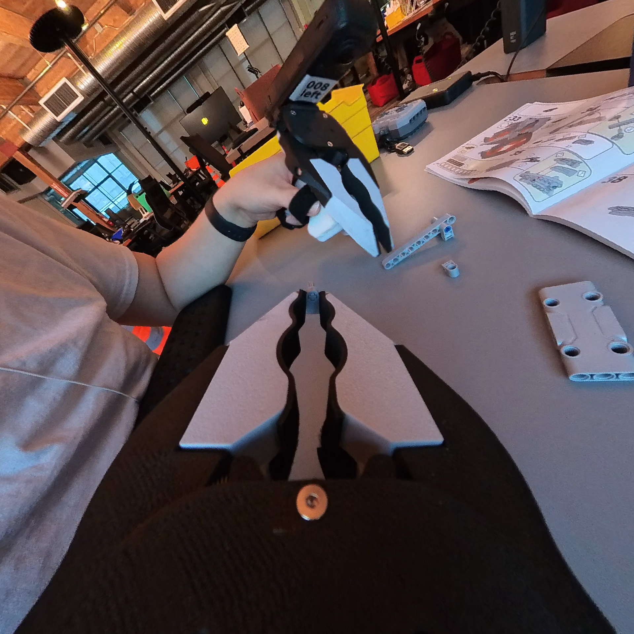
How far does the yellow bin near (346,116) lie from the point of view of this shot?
about 409 mm
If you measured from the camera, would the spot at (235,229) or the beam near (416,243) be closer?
the beam near (416,243)
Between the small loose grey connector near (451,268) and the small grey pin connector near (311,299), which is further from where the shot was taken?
the small loose grey connector
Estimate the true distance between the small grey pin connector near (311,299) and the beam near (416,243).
about 144 mm
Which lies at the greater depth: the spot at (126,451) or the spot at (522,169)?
the spot at (522,169)
